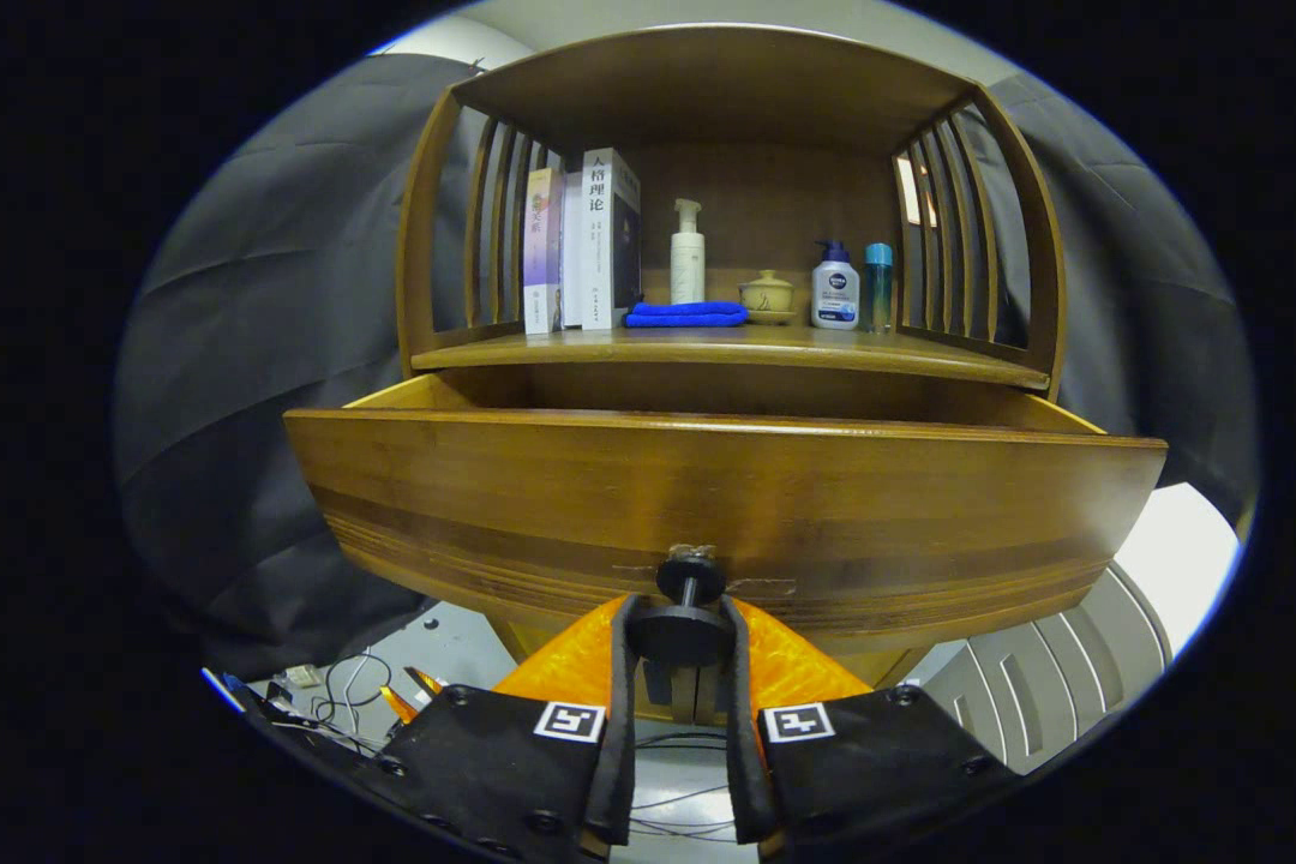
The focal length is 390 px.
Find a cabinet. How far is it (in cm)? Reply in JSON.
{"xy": [729, 348], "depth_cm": 24.5}
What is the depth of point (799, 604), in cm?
15.7
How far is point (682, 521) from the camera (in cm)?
14.7
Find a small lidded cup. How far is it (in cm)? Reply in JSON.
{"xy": [767, 295], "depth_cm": 45.3}
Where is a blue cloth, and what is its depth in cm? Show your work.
Position in the image: (684, 315)
Edges: (626, 315), (748, 313)
Size in pixels = sqrt((748 - 626)**2 + (315 - 313)**2) = 122 px
True size ~ 13.4 cm
Depth = focal length * true size / size in pixels = 390 * 13.4 / 122 = 42.8 cm
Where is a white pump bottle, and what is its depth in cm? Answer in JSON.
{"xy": [687, 252], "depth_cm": 43.2}
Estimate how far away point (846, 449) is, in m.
0.128
